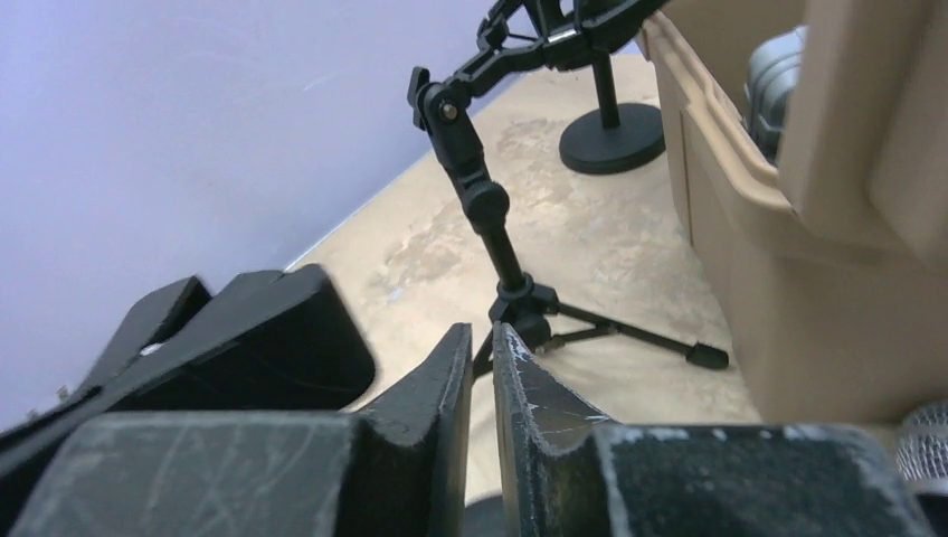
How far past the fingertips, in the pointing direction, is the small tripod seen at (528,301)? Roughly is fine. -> ~10 cm
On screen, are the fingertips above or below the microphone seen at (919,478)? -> above
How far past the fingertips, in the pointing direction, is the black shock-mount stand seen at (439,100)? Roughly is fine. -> ~11 cm
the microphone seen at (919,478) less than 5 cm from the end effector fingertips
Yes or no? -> no
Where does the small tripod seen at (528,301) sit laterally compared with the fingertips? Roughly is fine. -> right: 3 cm
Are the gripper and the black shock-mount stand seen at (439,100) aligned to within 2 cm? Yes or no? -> no
